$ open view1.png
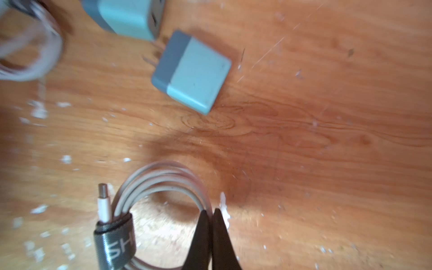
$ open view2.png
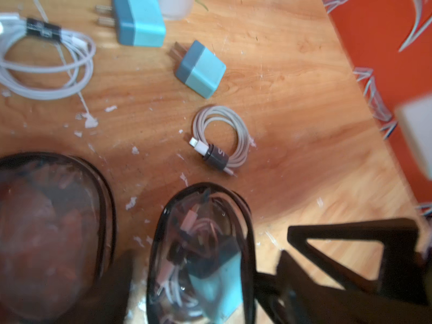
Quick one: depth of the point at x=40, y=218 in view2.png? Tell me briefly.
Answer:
12.4 centimeters.
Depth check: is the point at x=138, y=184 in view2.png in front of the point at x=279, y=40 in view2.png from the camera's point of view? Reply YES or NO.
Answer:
YES
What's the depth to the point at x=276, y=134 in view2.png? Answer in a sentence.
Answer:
It's about 26.1 centimeters away.
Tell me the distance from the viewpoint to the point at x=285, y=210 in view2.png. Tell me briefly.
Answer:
23.4 centimeters or so.
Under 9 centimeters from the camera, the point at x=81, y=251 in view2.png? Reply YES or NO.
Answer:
NO
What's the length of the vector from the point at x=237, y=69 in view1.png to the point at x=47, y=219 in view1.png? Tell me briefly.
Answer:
Estimated: 20.4 centimeters.
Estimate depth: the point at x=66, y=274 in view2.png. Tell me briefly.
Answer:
Close to 12.4 centimeters.
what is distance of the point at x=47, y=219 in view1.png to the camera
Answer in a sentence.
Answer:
It's 12.9 centimeters away.
